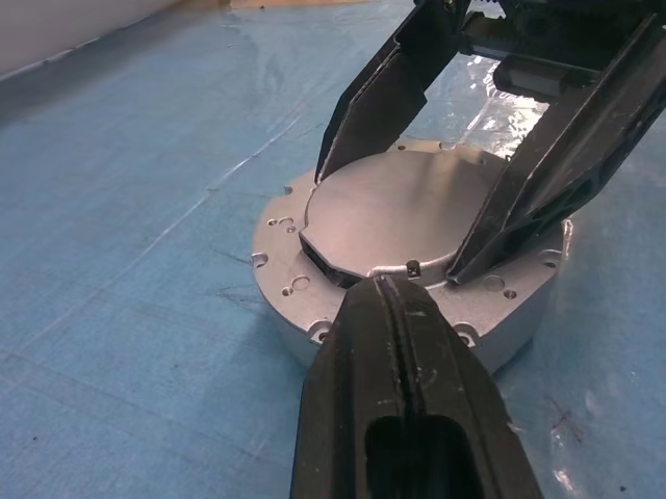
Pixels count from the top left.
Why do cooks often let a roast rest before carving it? Resting helps the meat hold on to its juices, so fewer run out when it's cut.
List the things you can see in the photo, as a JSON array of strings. ["round silver metal part", "black gripper fingers", "blue work surface"]
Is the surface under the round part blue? Yes, it's blue.
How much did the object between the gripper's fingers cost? The photo can't show what it cost, so I can't tell.
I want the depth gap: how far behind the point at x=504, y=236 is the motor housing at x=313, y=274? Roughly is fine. roughly 20 millimetres
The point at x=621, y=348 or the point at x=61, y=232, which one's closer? the point at x=621, y=348
